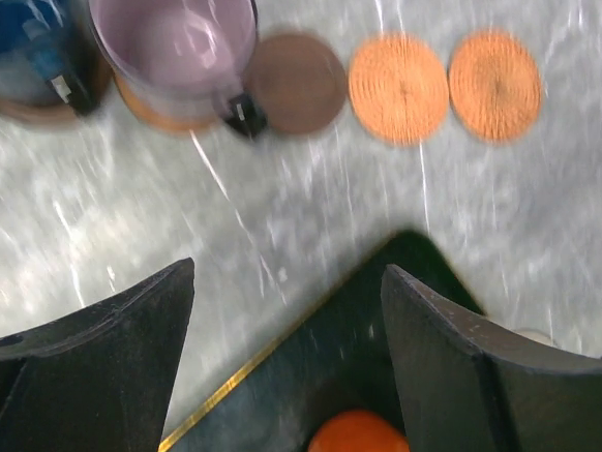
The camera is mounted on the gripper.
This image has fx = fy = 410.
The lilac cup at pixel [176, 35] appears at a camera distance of 28 centimetres.
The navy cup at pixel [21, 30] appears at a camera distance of 27 centimetres.
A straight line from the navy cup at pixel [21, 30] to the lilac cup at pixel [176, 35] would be 10 centimetres long.
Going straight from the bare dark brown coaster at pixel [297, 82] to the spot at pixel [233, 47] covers 6 centimetres.
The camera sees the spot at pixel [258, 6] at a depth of 33 centimetres.
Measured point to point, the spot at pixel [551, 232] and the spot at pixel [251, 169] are 31 centimetres apart.
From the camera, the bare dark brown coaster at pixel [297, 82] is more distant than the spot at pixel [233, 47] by 4 centimetres.
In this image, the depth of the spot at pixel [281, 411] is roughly 32 centimetres.
